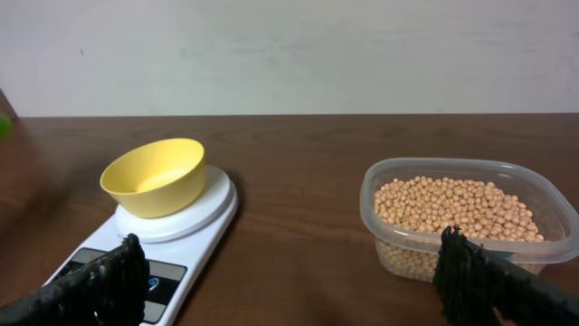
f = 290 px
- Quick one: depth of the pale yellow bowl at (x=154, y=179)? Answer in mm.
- The pale yellow bowl at (x=154, y=179) sits about 382 mm away.
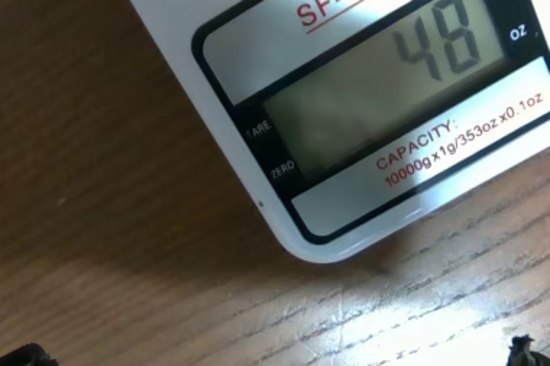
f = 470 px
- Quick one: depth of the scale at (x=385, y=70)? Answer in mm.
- The scale at (x=385, y=70) sits about 102 mm away.
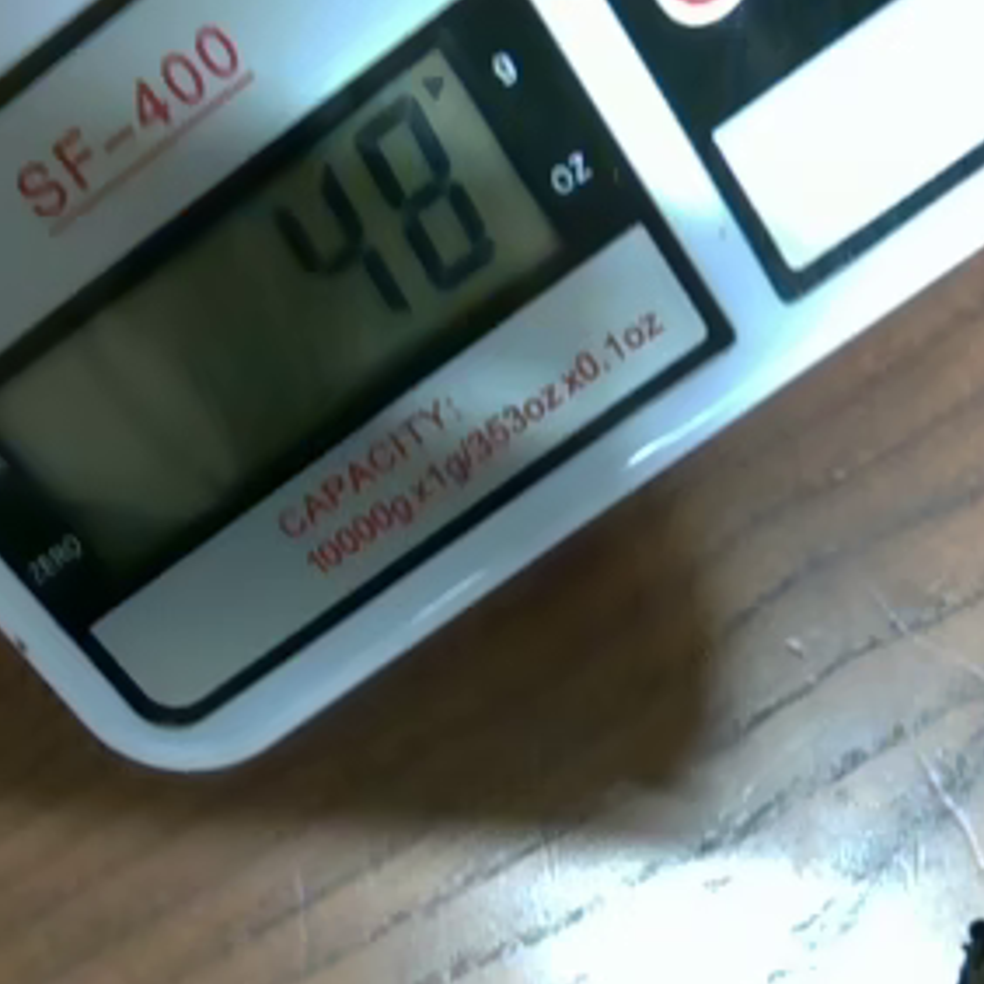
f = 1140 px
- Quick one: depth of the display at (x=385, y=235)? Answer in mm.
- The display at (x=385, y=235) sits about 102 mm away.
